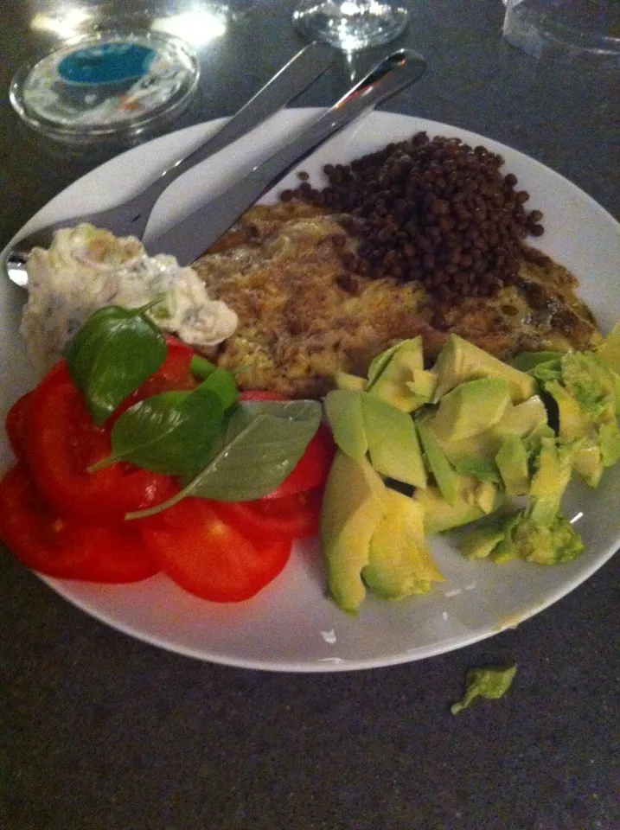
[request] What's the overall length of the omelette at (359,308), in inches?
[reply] 6.9 in.
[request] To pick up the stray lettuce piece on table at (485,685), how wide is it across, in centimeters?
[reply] 1.3 cm.
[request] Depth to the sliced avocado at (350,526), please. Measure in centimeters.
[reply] 35.7 cm.
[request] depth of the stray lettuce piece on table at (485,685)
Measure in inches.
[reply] 14.6 in.
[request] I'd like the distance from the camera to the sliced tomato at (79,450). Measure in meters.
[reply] 0.354 m.
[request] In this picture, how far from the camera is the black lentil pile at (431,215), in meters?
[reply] 0.459 m.
